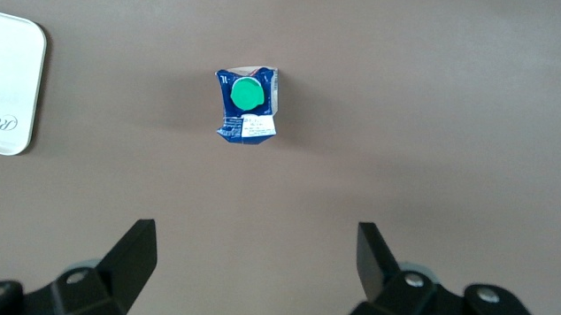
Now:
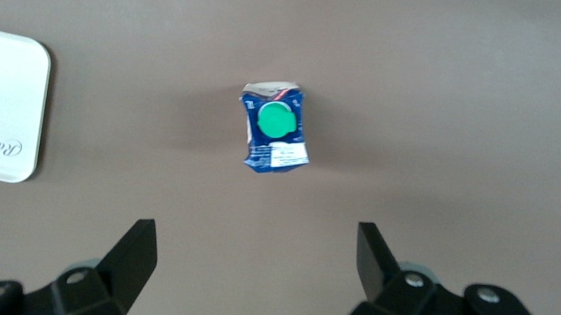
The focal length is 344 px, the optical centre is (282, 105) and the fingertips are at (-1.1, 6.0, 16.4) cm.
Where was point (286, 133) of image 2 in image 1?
[255, 105]
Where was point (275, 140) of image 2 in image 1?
[246, 112]
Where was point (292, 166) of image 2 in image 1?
[261, 137]
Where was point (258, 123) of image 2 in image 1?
[231, 96]
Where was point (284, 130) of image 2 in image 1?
[254, 103]
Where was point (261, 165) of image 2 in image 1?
[232, 135]
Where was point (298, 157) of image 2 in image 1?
[266, 128]
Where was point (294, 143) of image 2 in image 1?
[263, 116]
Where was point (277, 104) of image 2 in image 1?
[248, 79]
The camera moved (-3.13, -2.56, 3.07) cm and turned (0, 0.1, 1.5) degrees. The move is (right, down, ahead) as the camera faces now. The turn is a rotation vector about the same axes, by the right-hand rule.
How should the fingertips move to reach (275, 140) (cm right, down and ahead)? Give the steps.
Match in image 1: (246, 112)
Lens distortion: small
Corrected for the turn = (246, 112) rotated by (0, -0.1, -1.5) degrees = (246, 113)
Parallax in x = 246 - 275 = -29 px
Pixels from centre = 246 - 282 = -36 px
Depth = (focal length × move right - pixels from centre × move ahead) / parallax = (344 × (-3.13) - (-36) × 3.07) / (-29) = (-1076.72 - (-110.52)) / (-29) = -966.2 / (-29) = 33.3 cm
Right of the camera = (x - centre x) × depth / focal length = (275 - 282) × 33.3 / 344 = -0.7 cm
Down from the camera = (y - centre y) × depth / focal length = (140 - 105) × 33.3 / 344 = 3.4 cm
From the fingertips = (right, down, depth) - fingertips = (-0.7, 3.4, 33.3) - (-1.1, 6.0, 16.4) = (0.4, -2.6, 16.9) cm
Between the fingers? no
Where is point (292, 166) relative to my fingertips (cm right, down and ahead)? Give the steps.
Match in image 1: (261, 137)
Lens distortion: small
Corrected for the turn = (261, 137) rotated by (0, -0.1, -1.5) degrees = (261, 138)
Parallax in x = 261 - 292 = -31 px
Pixels from centre = 261 - 282 = -21 px
Depth = (focal length × move right - pixels from centre × move ahead) / parallax = (344 × (-3.13) - (-21) × 3.07) / (-31) = (-1076.72 - (-64.47)) / (-31) = -1012.25 / (-31) = 32.7 cm
Right of the camera = (x - centre x) × depth / focal length = (292 - 282) × 32.7 / 344 = 1.0 cm
Down from the camera = (y - centre y) × depth / focal length = (166 - 105) × 32.7 / 344 = 5.8 cm
From the fingertips = (right, down, depth) - fingertips = (1.0, 5.8, 32.7) - (-1.1, 6.0, 16.4) = (2.1, -0.2, 16.3) cm
Between the fingers? no
